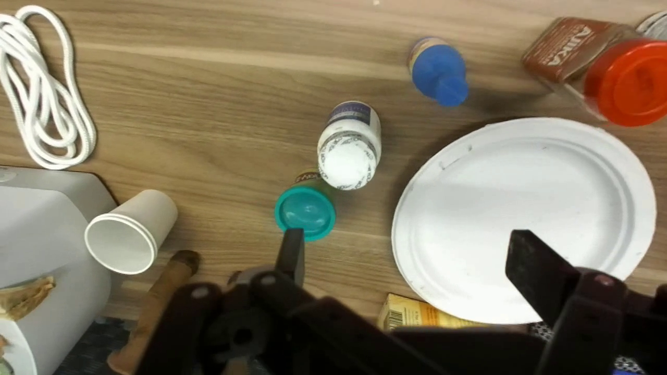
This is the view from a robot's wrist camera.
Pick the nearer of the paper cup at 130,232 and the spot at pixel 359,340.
the spot at pixel 359,340
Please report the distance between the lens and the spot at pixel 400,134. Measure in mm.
329 millimetres
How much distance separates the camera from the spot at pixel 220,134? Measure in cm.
34.7 centimetres
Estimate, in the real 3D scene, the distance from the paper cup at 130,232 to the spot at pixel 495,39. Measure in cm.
34.6 centimetres
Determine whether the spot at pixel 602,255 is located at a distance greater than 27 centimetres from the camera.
yep
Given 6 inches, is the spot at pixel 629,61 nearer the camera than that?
nope
